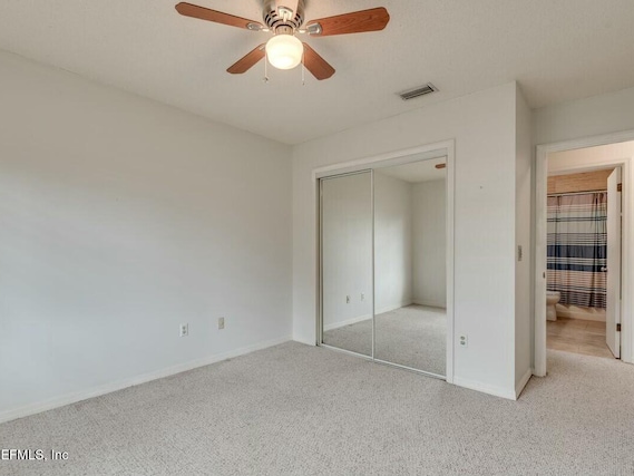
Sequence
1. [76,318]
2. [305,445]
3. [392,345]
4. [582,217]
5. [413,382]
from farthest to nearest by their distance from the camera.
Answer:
[582,217] > [392,345] > [413,382] > [76,318] > [305,445]

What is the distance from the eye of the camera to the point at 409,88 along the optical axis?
9.47ft

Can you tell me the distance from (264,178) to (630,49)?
3.28m

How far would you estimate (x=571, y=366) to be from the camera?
3525 mm

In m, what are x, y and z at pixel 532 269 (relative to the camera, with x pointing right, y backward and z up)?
(2.03, -3.29, -0.30)

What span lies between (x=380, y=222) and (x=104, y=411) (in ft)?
9.86

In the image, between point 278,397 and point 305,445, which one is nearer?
point 305,445

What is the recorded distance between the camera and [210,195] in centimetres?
350

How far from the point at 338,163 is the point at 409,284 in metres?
1.59

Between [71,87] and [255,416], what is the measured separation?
2.89 metres

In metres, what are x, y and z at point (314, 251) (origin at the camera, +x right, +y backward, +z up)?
(-0.03, -4.18, -0.17)

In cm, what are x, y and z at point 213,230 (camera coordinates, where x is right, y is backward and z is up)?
(-110, -352, 8)

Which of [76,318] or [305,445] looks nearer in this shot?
[305,445]

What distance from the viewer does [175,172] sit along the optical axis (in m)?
3.21

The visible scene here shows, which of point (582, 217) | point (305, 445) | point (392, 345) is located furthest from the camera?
point (582, 217)

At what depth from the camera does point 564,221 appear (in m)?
5.67

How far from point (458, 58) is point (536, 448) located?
102 inches

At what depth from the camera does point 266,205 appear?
4105 mm

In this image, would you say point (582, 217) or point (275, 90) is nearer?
point (275, 90)

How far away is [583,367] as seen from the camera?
3494mm

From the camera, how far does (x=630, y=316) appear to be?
11.9 ft

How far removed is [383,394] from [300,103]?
8.74ft

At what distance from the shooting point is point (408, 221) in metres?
3.58
